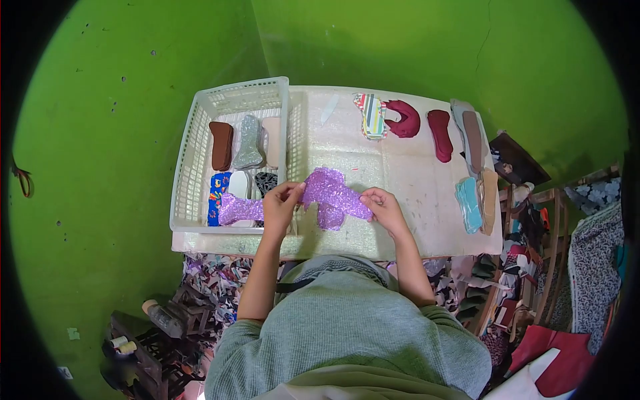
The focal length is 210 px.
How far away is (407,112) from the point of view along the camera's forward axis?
0.641 metres

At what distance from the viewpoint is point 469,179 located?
569 millimetres

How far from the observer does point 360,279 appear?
327 millimetres

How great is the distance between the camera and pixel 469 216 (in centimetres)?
54.9

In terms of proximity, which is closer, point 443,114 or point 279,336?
point 279,336

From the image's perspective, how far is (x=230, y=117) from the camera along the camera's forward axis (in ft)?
2.062

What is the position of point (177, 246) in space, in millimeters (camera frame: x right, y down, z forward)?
(-475, 156, 520)

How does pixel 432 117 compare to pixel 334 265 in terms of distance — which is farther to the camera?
pixel 432 117

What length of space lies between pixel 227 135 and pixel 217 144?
0.044 m

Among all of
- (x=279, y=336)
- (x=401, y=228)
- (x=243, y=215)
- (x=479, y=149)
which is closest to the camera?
(x=279, y=336)

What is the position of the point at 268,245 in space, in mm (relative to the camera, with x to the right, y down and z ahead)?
(-101, 84, 349)

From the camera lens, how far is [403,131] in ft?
2.032

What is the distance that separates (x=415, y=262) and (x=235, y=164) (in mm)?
530

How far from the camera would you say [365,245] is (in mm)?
557

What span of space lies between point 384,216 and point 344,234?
18.5 centimetres

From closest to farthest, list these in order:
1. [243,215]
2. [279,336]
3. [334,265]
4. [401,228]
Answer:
[279,336] < [401,228] < [334,265] < [243,215]

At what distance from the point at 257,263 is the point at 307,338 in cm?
18.9

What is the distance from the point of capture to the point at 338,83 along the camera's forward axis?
1.136 m

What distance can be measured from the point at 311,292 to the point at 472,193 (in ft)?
1.990

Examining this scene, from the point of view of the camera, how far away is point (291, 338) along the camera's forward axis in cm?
19.5

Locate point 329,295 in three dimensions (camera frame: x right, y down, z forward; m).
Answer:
(0.006, 0.134, 0.260)

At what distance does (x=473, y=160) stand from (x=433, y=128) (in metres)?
0.198

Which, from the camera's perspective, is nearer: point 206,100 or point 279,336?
point 279,336
